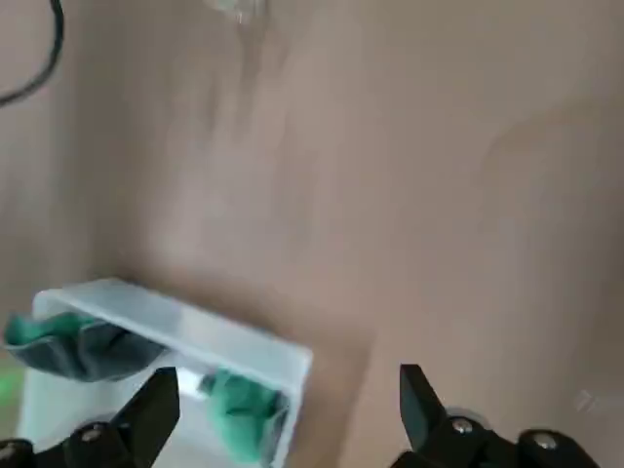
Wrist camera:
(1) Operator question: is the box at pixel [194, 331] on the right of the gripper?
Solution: no
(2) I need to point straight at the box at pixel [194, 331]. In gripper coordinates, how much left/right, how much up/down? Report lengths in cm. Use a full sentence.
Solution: The alignment correction needed for the box at pixel [194, 331] in gripper coordinates is 13.4 centimetres left and 9.4 centimetres down.
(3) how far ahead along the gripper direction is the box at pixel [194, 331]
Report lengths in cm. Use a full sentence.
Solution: The forward offset of the box at pixel [194, 331] from the gripper's fingertips along the tool axis is 28.4 centimetres.
